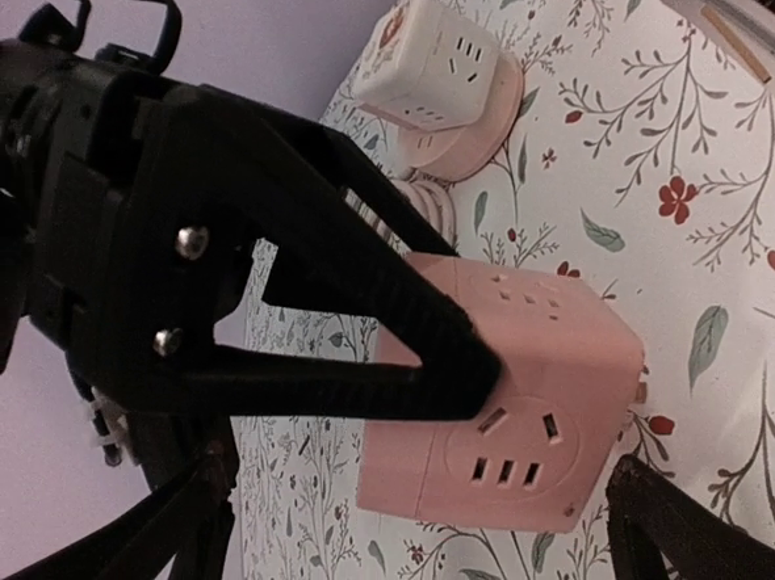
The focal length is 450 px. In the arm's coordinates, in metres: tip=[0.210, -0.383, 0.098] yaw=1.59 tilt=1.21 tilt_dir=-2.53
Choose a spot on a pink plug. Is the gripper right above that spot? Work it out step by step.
Pink plug: at (518, 467)
Going straight down, the gripper lands at: (417, 489)
Offset right in the image ≈ 0.015 m
Offset up in the image ≈ 0.005 m
Image right, in the arm's axes = (cos(yaw), sin(yaw)) = (cos(1.59), sin(1.59)) = (-0.019, 1.000)
Image up, in the arm's axes = (-sin(yaw), cos(yaw)) = (-1.000, -0.019)
Move = offset right × image right + offset up × image up = 0.015 × (-0.019, 1.000) + 0.005 × (-1.000, -0.019) = (-0.005, 0.015) m
Target = tip + move = (0.210, -0.383) + (-0.005, 0.015) = (0.205, -0.368) m
Distance to move = √((-0.005)² + 0.015²) = 0.016 m
Lined up (within 0.02 m)? 0.016 < 0.02, so yes
